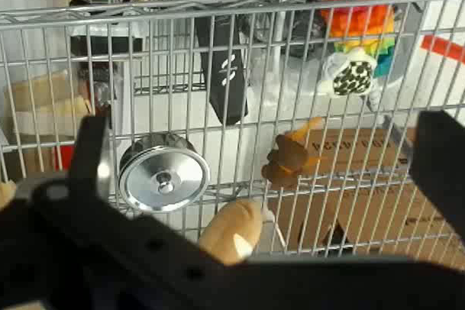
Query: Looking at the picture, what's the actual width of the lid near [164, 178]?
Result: 99 mm
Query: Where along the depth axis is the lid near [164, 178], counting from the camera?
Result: 620 mm
